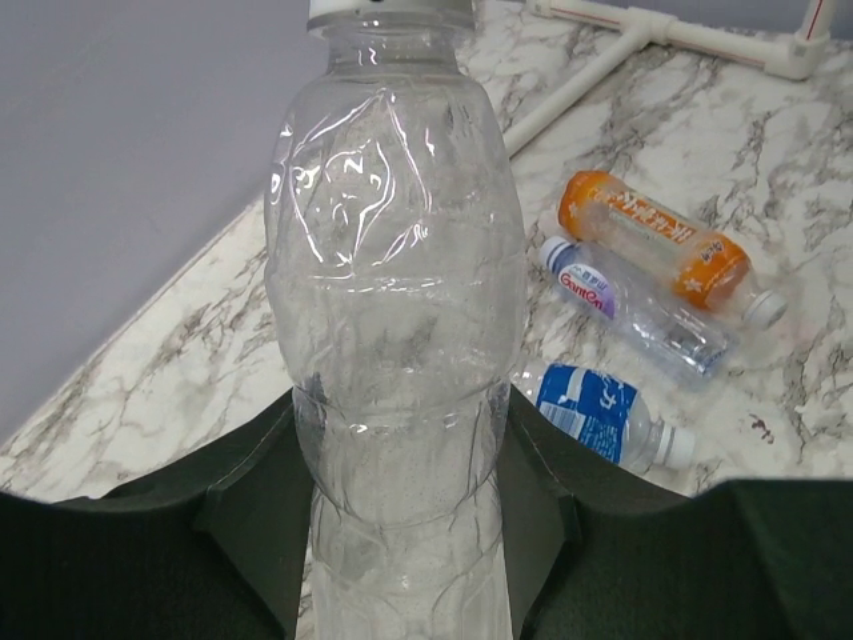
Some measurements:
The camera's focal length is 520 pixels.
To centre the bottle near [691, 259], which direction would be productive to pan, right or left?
right
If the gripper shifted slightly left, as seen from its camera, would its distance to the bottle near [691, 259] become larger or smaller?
larger
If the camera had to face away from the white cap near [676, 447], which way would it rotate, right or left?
left
